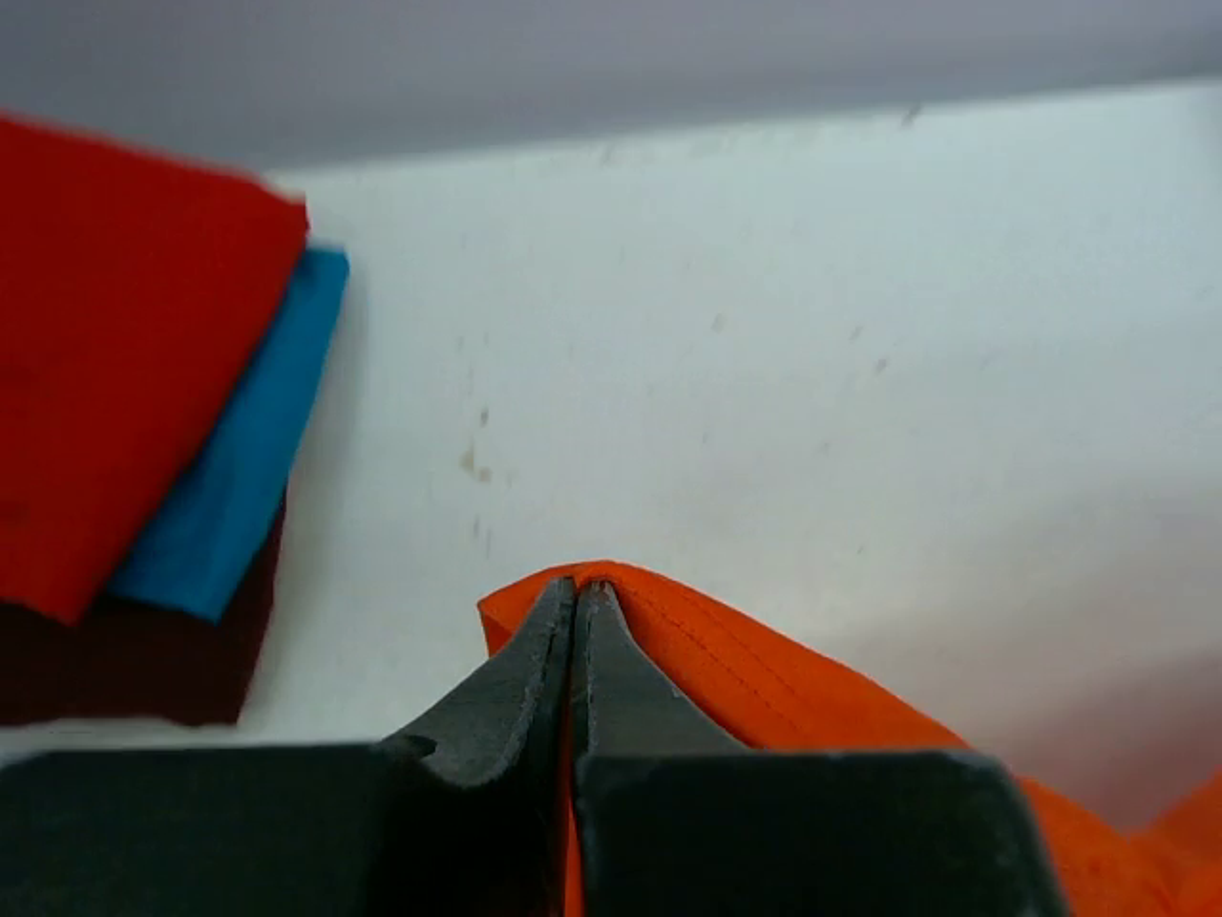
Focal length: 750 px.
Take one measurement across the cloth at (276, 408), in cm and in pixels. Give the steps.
True size ≈ 19.6 cm
Edges: (161, 605), (341, 300)
Size in pixels = √((341 − 161)² + (605 − 300)²) = 354 px
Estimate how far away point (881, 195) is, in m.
0.533
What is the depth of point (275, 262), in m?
0.405
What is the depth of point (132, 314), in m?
0.360
